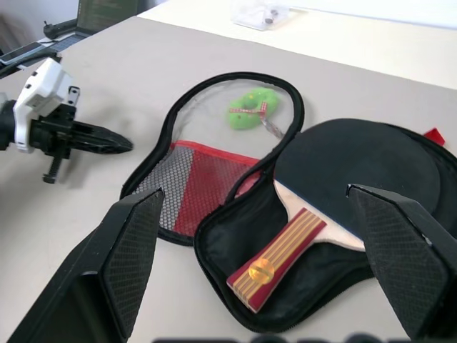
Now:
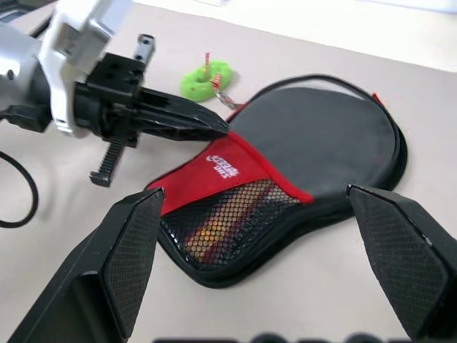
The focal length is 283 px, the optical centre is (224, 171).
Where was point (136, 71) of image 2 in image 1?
moved
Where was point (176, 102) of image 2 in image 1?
moved
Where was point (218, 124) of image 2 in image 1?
moved
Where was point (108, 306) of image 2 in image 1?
on the gripper
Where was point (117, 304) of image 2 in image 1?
on the gripper
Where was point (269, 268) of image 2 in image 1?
[320, 315]
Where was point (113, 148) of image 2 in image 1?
moved
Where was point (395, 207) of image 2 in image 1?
on the gripper
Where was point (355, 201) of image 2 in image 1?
on the gripper
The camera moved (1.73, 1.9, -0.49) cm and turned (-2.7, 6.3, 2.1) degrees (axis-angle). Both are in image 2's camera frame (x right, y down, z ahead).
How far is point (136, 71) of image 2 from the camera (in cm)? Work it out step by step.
In image 1: it moved, so can't triangulate
Depth ≈ 21.7 cm
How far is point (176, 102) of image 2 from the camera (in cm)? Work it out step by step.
In image 1: it moved, so can't triangulate
Depth ≈ 22.6 cm
